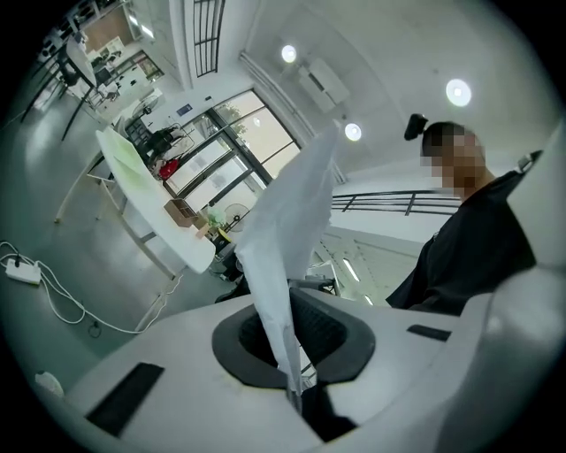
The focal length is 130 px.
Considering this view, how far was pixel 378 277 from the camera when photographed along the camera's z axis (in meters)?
3.246

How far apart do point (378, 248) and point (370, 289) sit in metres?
2.748

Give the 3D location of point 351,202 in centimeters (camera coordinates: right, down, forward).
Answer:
(169.3, -59.9, 321.9)

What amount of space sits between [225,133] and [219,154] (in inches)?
28.75

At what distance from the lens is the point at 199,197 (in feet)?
11.347

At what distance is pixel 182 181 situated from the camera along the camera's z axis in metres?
3.193

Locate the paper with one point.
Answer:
(287, 240)

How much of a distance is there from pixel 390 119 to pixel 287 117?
123.96 inches

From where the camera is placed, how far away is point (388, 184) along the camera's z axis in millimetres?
2815

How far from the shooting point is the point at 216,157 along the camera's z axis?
11.481ft

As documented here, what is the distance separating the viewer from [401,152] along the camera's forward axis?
107.64 inches

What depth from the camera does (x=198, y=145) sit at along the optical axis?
3201 mm

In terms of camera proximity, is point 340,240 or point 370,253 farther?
point 340,240

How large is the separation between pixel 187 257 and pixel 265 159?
422.4 cm

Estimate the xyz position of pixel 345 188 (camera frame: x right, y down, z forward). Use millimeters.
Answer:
(1993, -1222, 4180)

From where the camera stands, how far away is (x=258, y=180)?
4117 mm

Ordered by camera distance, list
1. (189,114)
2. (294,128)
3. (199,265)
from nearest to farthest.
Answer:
1. (199,265)
2. (189,114)
3. (294,128)

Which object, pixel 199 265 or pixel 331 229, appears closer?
pixel 199 265
